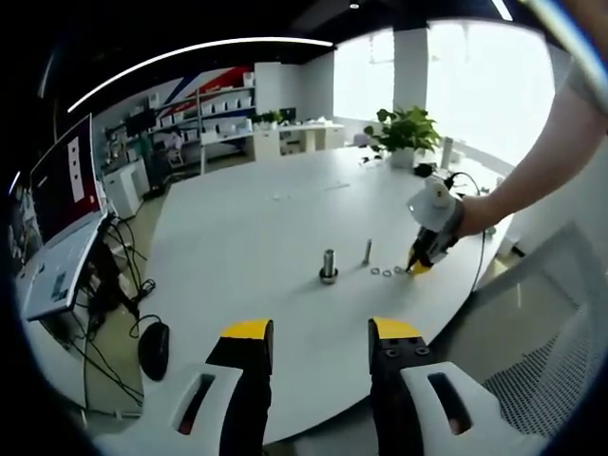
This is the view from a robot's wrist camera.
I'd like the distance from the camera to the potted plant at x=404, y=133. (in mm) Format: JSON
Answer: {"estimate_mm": 849}
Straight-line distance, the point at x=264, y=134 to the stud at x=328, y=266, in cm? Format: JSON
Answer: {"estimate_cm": 295.0}
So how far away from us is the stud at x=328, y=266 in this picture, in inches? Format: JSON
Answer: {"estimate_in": 13.9}
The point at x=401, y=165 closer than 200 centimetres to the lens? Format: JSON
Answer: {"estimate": true}
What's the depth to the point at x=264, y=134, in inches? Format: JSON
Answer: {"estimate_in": 107.7}
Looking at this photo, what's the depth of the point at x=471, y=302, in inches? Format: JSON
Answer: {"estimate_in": 11.7}
